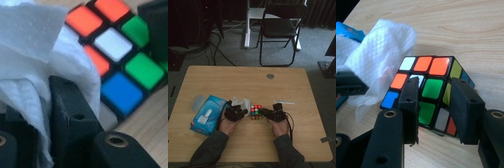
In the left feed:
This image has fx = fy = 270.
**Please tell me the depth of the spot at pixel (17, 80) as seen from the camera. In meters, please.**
roughly 0.080 m

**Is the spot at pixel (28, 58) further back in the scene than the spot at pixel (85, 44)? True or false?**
false

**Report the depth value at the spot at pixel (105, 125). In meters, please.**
roughly 0.105 m

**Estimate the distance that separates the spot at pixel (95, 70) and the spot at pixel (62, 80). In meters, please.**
roughly 0.011 m

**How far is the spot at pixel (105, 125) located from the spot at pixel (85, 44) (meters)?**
roughly 0.041 m

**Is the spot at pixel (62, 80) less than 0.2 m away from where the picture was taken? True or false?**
true

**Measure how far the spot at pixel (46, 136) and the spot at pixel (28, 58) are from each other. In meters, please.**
roughly 0.025 m

